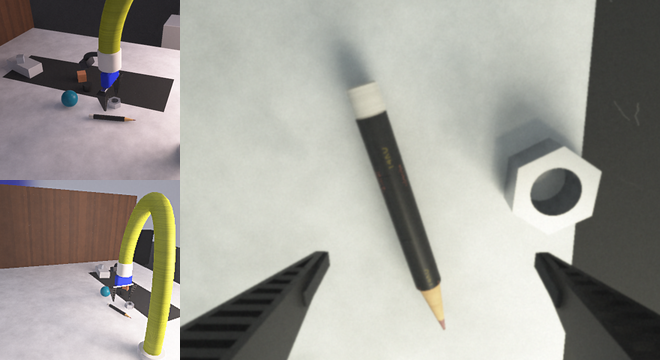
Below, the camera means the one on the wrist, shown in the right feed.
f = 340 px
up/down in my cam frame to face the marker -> up
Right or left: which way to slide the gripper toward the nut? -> right
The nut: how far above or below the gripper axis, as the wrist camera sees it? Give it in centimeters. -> 0.5 cm up
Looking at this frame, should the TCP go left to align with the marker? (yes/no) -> yes
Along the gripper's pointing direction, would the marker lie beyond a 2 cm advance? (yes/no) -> yes
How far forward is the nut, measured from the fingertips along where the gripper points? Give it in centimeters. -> about 4.6 cm
